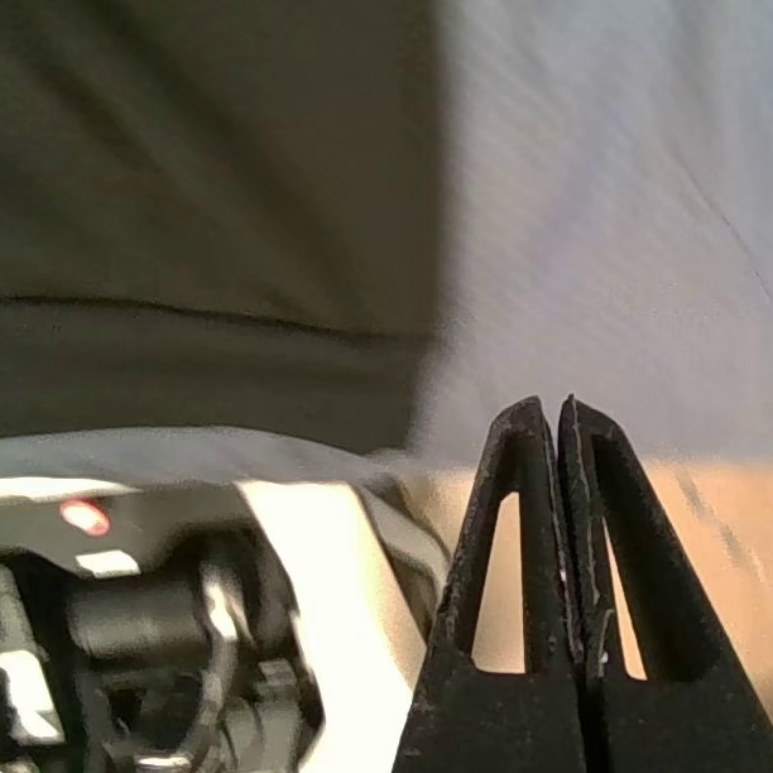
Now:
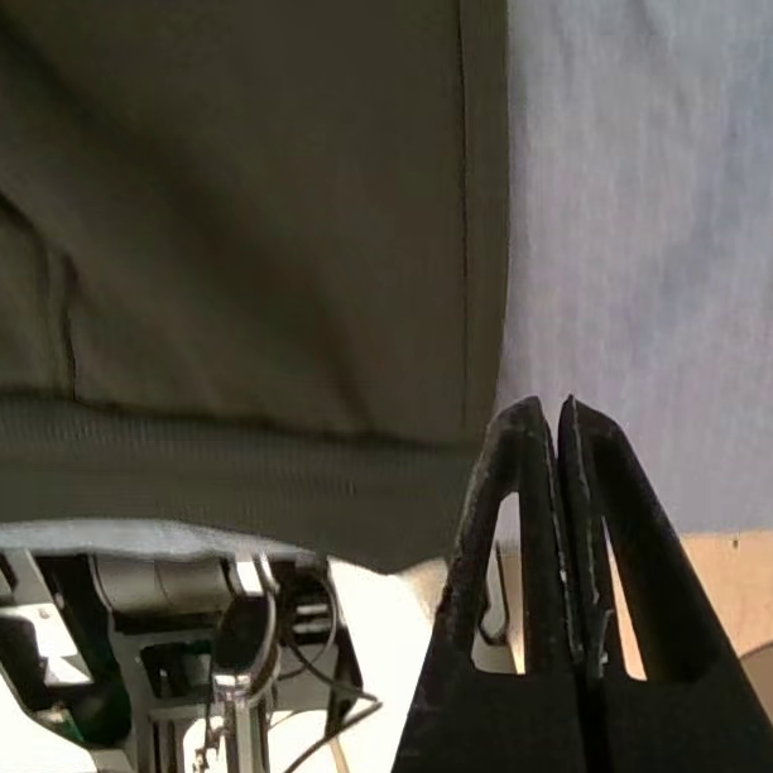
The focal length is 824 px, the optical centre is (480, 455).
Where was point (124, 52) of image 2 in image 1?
[213, 66]
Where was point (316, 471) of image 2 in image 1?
[315, 363]
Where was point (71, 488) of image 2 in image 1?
[131, 385]
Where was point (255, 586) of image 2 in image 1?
[230, 631]
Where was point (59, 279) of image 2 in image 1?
[152, 212]
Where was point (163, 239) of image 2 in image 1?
[225, 185]
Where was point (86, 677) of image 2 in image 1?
[56, 732]
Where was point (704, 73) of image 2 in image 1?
[568, 87]
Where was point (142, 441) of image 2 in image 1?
[192, 337]
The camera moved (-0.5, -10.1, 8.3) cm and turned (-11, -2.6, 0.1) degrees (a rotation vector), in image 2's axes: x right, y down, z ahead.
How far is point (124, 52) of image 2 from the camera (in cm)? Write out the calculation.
Same point in image 1: (213, 66)
Lens distortion: small
Corrected for the turn = (213, 66) rotated by (11, 2.6, -0.1) degrees = (224, -141)
Parallax in y = -141 - 52 = -193 px
Pixels from centre = -141 - 455 = -596 px
Depth = (focal length * move down - pixels from centre * move ahead) / parallax = (824 * (-10.1) - (-596) * 8.3) / (-193) = (-8322.4 - (-4946.8)) / (-193) = -3375.6 / (-193) = 17.5 cm
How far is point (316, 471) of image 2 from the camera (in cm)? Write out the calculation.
Same point in image 1: (315, 363)
Lens distortion: small
Corrected for the turn = (315, 363) rotated by (11, 2.6, -0.1) degrees = (347, 199)
Parallax in y = 199 - 471 = -272 px
Pixels from centre = 199 - 455 = -256 px
Depth = (focal length * move down - pixels from centre * move ahead) / parallax = (824 * (-10.1) - (-256) * 8.3) / (-272) = (-8322.4 - (-2124.8)) / (-272) = -6197.6 / (-272) = 22.8 cm
